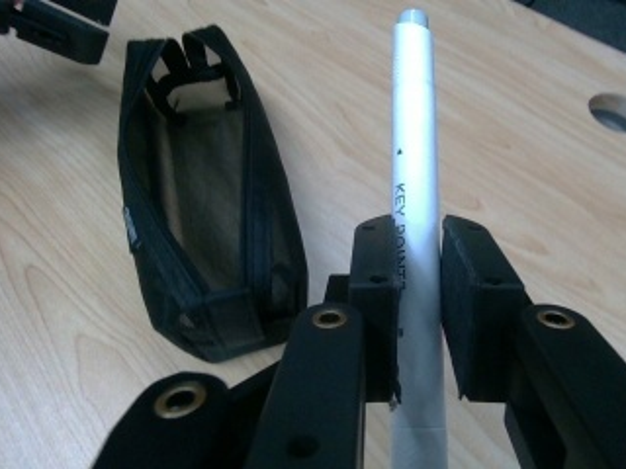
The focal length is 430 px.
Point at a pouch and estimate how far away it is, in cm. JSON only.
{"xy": [216, 243], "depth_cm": 25.2}
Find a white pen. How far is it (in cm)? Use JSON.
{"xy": [419, 434], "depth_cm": 8.8}
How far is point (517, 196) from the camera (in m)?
0.289
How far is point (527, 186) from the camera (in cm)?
29.4
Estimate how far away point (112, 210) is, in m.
0.265
